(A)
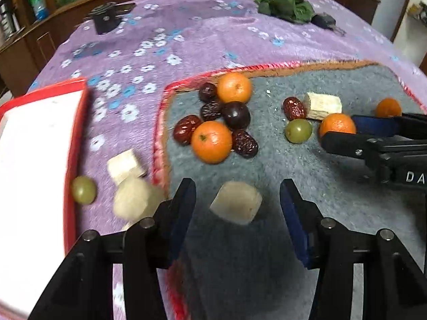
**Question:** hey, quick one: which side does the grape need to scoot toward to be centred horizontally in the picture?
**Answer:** Right

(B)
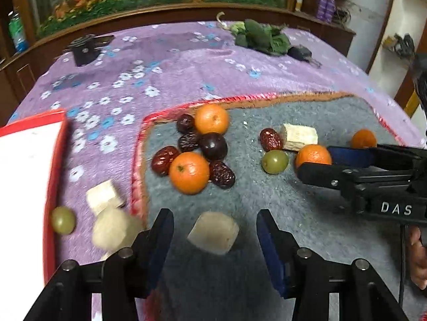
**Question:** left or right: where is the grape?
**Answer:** Left

